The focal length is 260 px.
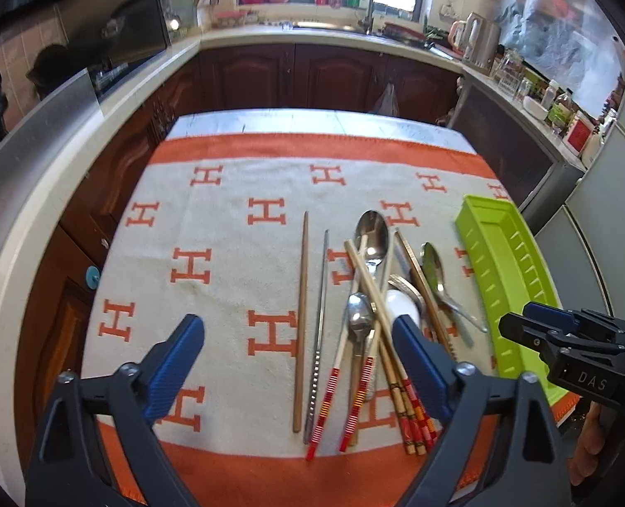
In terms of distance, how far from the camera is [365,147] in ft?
1.31

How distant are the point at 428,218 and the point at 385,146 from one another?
169mm

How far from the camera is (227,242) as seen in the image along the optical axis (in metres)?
0.28

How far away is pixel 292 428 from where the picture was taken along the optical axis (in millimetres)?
181

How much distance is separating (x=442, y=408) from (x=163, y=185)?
392 millimetres

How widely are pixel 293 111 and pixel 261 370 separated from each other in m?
0.47

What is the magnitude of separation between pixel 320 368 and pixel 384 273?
0.12 meters

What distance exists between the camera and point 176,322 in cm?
21.9

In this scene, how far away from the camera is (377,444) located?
0.18 meters

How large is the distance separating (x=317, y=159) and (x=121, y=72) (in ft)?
2.06

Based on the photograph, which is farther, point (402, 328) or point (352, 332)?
point (352, 332)

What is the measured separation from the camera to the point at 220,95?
0.81m

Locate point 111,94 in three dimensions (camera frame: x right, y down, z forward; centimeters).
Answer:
(-41.5, -32.9, 32.3)

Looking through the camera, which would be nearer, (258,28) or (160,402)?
(160,402)

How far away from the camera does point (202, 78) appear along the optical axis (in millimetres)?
727

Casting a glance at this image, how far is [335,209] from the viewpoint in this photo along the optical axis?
12.50 inches

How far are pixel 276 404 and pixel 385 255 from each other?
0.19 meters

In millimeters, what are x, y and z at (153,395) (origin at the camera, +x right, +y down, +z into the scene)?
(-50, 47, 60)

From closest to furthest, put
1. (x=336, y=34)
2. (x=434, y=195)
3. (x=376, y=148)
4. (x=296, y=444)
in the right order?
(x=296, y=444) < (x=434, y=195) < (x=376, y=148) < (x=336, y=34)

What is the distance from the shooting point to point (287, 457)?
16.5cm

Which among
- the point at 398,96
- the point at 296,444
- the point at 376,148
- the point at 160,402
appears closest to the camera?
the point at 160,402

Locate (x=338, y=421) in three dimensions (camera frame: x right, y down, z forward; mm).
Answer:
(24, 147, 188)

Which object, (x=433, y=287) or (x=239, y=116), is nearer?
(x=433, y=287)
